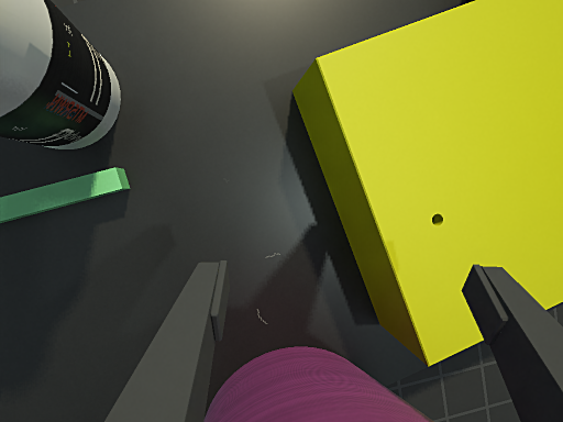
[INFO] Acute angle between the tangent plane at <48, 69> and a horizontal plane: 89 deg
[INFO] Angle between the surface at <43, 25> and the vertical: 0 deg
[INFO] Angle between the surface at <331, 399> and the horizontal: 80 deg
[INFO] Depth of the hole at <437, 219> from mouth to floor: 0.6 centimetres
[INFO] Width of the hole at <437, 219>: 0.4 centimetres
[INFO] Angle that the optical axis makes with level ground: 81 deg
